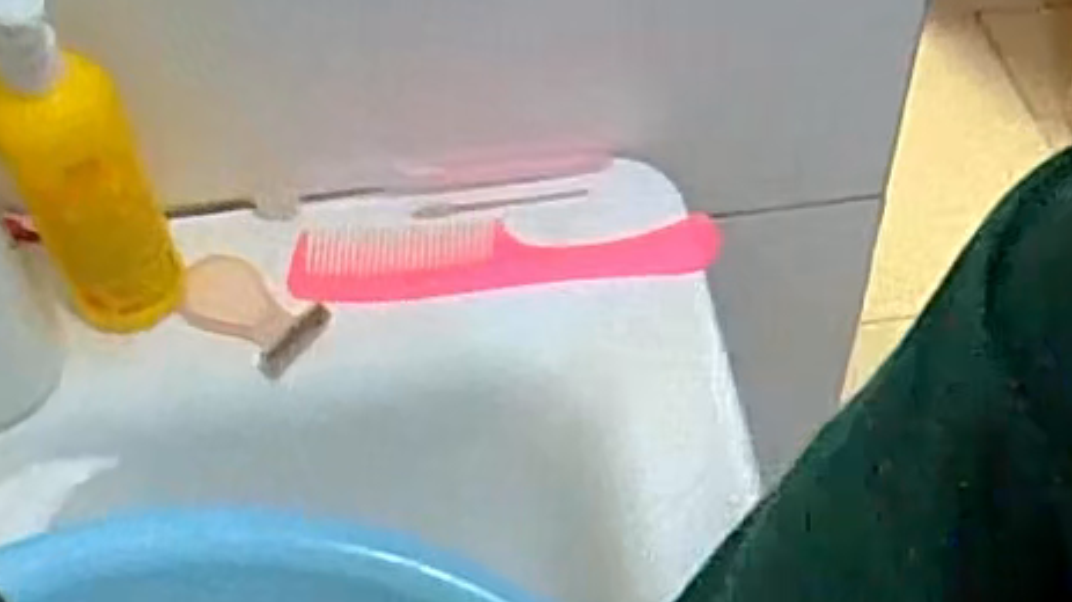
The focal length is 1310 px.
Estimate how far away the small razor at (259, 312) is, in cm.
64.0
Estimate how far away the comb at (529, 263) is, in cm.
65.0
